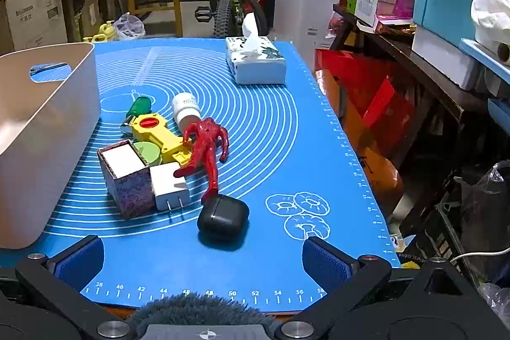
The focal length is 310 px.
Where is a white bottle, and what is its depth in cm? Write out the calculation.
Location: (185, 104)
Opposite edges: (173, 115), (198, 107)
Apparent size = sqrt((198 - 173)^2 + (115 - 107)^2) = 26 px
Actual size: about 3.7 cm
Depth = focal length * actual size / apparent size = 310 * 3.7 / 26 = 44.1 cm
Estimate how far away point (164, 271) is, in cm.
27.5
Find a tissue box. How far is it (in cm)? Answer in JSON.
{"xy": [262, 67], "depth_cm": 53.4}
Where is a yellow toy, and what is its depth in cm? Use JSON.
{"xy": [150, 127], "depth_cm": 40.9}
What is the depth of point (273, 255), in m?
0.287
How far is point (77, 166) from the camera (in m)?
0.383
